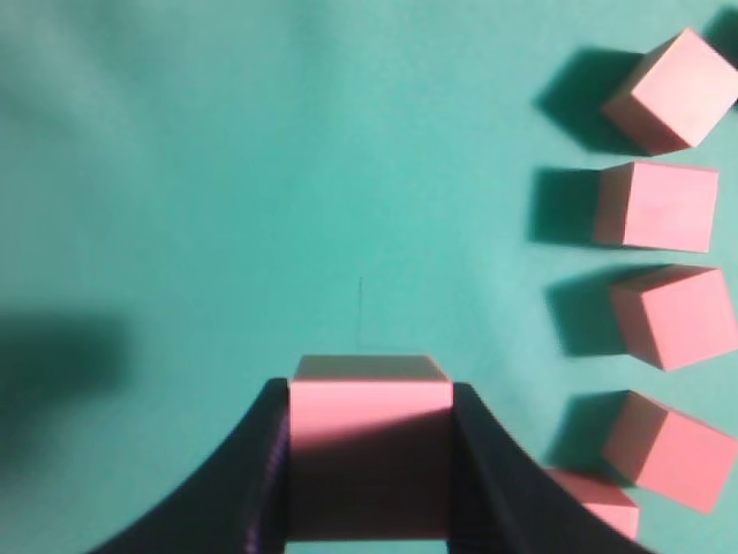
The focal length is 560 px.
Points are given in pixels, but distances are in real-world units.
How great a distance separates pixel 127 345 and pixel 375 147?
0.427 feet

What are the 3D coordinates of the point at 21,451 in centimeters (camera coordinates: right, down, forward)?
(-14.5, 8.1, 23.6)

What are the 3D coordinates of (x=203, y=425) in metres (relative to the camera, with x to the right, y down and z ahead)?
(-0.069, 0.070, 0.235)

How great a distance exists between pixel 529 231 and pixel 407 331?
0.064 metres

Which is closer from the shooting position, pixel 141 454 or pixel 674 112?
pixel 674 112

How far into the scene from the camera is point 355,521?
3.95 inches

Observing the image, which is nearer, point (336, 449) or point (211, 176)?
point (336, 449)

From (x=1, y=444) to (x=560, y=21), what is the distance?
0.288 metres

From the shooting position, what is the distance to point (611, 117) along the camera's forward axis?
22.6 cm

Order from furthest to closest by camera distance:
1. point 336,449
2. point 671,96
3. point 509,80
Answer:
point 509,80 > point 671,96 > point 336,449

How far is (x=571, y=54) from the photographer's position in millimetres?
229

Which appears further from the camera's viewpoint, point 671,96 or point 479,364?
point 479,364

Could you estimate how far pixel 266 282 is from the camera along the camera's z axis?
232mm

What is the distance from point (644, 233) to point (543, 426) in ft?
0.289

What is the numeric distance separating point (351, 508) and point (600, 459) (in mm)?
170

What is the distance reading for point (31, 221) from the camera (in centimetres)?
23.3

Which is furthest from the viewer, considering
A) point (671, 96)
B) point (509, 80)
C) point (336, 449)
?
point (509, 80)

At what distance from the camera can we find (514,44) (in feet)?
0.753

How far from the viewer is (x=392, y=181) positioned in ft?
0.755

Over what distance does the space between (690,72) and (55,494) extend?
11.58 inches

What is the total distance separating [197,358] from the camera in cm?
23.4

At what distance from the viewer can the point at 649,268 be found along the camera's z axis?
0.231 metres

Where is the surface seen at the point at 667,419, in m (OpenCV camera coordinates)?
(0.106, 0.058, 0.204)
